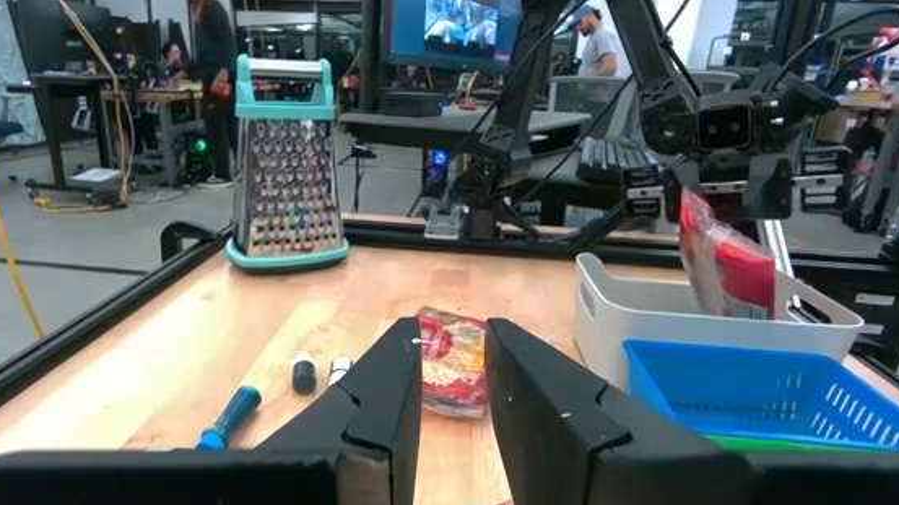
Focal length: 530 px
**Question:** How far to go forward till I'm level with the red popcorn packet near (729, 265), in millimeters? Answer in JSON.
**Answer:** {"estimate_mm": 283}

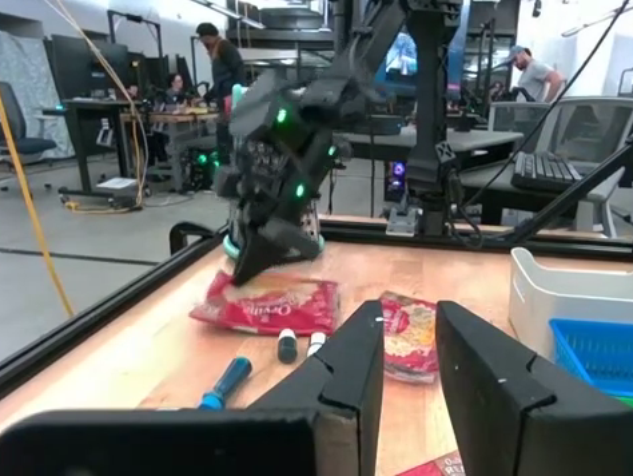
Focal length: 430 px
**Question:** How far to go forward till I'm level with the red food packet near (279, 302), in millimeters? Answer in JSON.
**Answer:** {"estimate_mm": 353}

